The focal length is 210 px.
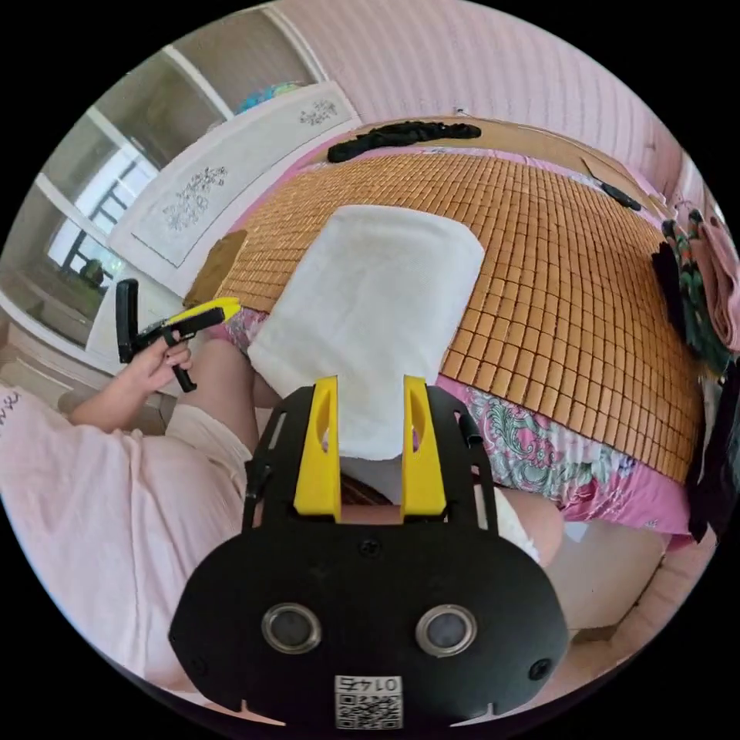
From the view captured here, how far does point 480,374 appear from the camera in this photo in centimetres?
26.8

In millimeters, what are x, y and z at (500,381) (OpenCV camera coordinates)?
(173, 7, 256)

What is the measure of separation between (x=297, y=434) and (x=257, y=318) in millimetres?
471

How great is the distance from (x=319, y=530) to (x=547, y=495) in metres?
0.330

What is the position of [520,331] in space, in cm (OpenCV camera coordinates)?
(21.8, -6.6, 26.4)

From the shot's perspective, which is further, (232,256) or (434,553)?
(232,256)

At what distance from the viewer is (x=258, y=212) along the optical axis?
758 mm

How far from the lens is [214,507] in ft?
0.595

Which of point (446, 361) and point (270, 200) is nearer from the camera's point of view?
point (446, 361)

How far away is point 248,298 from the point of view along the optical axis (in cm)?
49.4

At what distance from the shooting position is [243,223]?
776 mm

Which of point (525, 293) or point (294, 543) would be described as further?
point (525, 293)

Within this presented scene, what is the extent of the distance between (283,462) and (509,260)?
0.432 metres

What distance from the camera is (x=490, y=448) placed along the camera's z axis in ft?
0.804

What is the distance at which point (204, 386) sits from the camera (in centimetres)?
37.0

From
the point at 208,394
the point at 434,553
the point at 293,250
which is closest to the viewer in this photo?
the point at 434,553

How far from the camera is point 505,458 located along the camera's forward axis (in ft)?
0.780

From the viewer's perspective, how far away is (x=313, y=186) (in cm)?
65.6

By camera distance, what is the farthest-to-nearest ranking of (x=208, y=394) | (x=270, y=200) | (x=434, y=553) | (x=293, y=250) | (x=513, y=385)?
(x=270, y=200) > (x=293, y=250) > (x=208, y=394) > (x=513, y=385) > (x=434, y=553)

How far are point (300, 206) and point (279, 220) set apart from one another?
92 millimetres

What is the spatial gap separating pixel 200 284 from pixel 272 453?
2.878ft

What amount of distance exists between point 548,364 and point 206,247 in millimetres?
1377

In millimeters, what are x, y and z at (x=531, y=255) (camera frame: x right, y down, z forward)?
(292, -220, 288)
